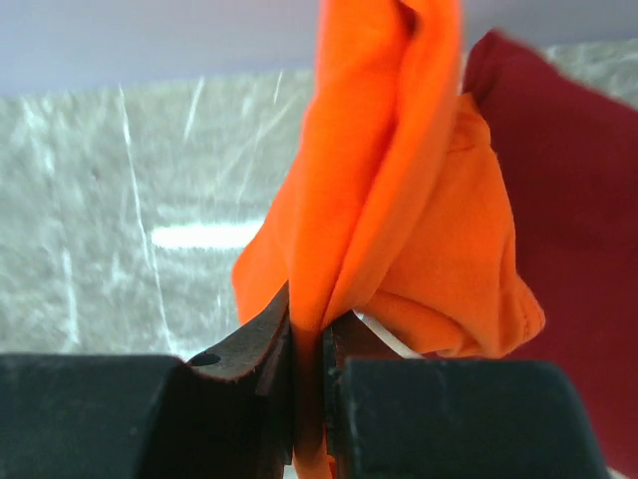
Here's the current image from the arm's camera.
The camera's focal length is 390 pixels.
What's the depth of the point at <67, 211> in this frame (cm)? 41.6
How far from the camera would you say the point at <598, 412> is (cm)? 24.0
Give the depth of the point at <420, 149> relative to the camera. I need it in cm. 11.2
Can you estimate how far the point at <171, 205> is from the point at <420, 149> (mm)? 332
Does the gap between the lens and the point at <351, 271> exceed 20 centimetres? no
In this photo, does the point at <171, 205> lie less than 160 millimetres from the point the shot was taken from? no
